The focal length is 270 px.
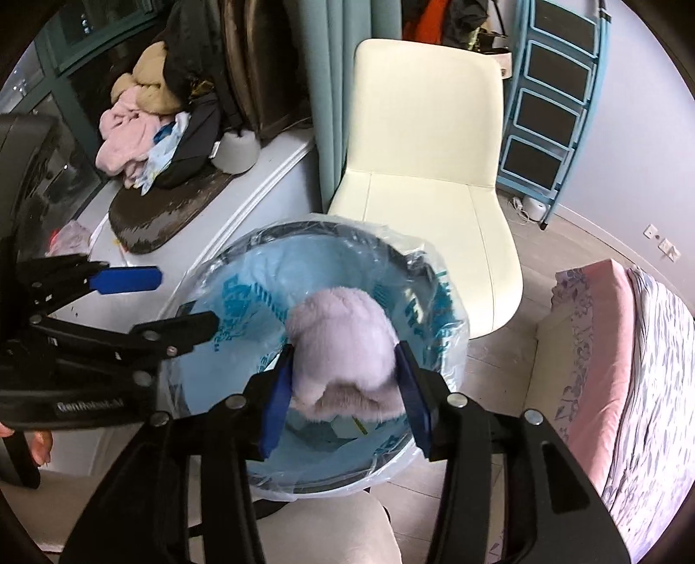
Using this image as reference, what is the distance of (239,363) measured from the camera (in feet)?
1.03

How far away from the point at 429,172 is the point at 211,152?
52.7 cm

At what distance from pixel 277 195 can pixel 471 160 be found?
0.49 m

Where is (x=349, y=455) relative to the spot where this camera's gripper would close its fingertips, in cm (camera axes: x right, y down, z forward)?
(0.2, 9.6, 4.9)

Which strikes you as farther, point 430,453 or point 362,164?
point 362,164

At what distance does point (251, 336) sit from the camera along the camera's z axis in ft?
1.08

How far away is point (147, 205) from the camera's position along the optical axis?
42.8 cm

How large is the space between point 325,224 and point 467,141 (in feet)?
1.72

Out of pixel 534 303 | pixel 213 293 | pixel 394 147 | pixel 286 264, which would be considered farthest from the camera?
pixel 534 303

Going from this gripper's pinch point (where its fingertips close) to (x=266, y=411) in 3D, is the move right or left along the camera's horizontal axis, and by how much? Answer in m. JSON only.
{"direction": "left", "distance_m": 0.025}

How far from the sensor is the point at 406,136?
0.56 metres

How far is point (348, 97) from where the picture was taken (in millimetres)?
477

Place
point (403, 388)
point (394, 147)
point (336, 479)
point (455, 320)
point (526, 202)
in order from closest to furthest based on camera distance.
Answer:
point (403, 388) → point (336, 479) → point (455, 320) → point (394, 147) → point (526, 202)

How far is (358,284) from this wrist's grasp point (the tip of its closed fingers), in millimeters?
173

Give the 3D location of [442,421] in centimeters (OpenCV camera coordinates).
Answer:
(3.0, 4.1, 7.0)

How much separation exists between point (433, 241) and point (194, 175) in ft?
1.69

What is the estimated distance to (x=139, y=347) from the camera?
0.261 feet

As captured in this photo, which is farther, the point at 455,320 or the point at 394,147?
the point at 394,147

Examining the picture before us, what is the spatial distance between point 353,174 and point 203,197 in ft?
1.26

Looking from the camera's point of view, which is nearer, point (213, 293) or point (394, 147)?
point (213, 293)

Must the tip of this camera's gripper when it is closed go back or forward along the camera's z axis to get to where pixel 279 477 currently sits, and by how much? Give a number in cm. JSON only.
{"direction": "forward", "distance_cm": 2.2}

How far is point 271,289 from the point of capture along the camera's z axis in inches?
12.63

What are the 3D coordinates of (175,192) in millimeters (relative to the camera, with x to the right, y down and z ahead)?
(-336, -188, 428)

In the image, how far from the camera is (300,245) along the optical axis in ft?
0.90

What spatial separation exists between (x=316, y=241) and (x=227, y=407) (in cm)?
21.0

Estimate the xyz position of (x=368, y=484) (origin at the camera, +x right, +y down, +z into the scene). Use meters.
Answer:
(0.015, 0.131, 0.140)

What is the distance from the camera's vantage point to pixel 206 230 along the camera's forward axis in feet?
1.37
